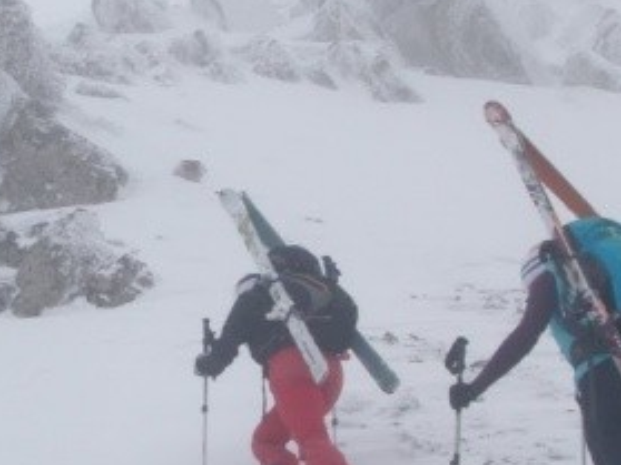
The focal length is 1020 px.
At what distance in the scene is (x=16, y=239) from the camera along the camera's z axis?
742 inches

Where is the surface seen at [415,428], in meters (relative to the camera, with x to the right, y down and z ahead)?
(1.06, 1.99, 10.40)

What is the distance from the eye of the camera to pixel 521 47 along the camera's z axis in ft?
182

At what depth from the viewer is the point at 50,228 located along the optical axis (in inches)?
721

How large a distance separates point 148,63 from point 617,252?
40208mm

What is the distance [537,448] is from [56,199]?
1841 centimetres

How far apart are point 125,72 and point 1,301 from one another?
88.6 feet

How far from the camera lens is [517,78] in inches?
2149

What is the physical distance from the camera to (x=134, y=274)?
712 inches

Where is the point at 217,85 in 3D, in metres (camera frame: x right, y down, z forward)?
(-4.05, -6.34, 43.94)

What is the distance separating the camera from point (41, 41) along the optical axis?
101 feet

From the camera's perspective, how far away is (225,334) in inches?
350

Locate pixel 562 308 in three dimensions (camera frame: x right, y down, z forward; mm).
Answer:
(1585, 480, 6540)

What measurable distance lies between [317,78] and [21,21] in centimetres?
1988

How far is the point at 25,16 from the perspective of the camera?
3019 cm

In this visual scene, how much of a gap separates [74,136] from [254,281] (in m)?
18.4

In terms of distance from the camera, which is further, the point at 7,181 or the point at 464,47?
the point at 464,47

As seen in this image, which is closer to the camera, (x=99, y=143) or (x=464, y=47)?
(x=99, y=143)

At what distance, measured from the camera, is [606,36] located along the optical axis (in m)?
61.7

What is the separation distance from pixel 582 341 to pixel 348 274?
46.3 ft
